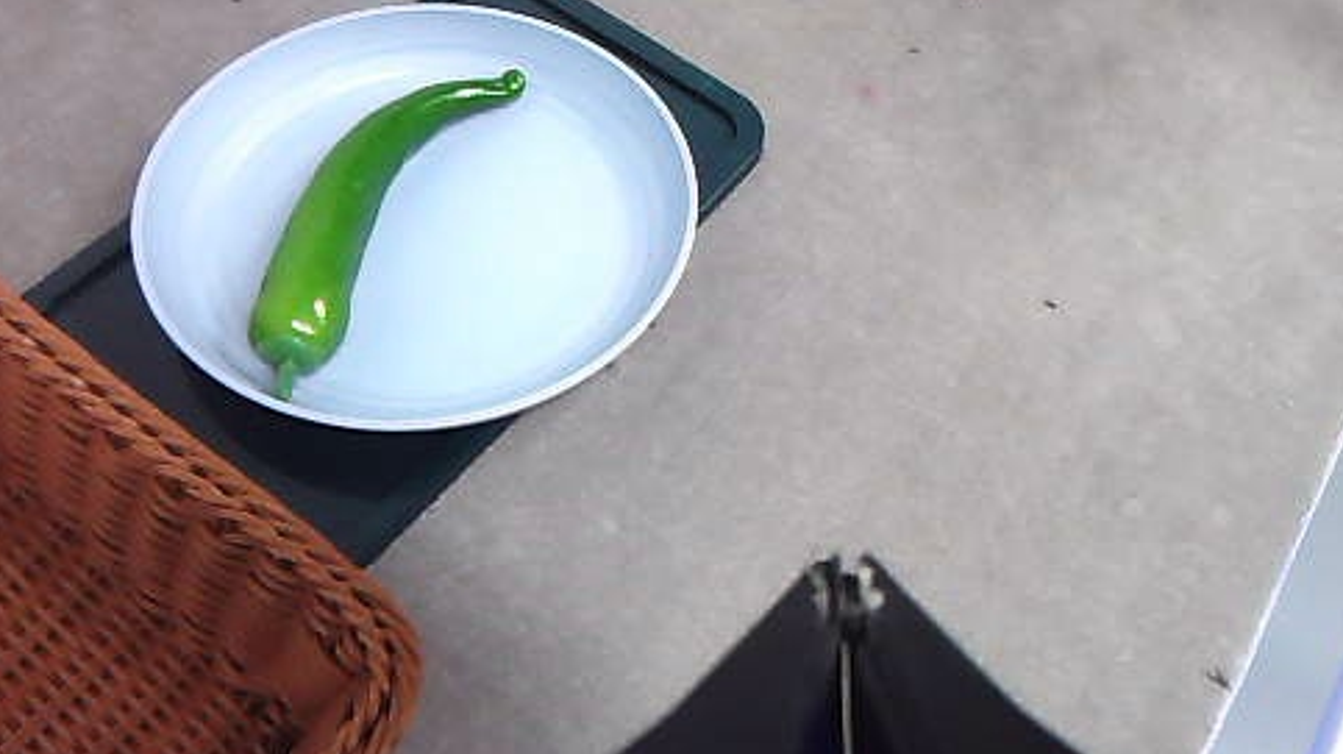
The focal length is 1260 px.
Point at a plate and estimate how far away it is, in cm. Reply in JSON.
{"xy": [532, 237], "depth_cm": 49.7}
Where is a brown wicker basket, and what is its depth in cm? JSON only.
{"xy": [168, 669], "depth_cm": 38.7}
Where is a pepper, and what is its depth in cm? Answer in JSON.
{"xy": [310, 279], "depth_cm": 44.2}
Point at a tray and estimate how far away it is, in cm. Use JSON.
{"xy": [360, 482], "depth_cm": 43.6}
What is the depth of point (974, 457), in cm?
47.7
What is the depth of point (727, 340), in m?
0.489
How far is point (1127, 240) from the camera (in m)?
0.543
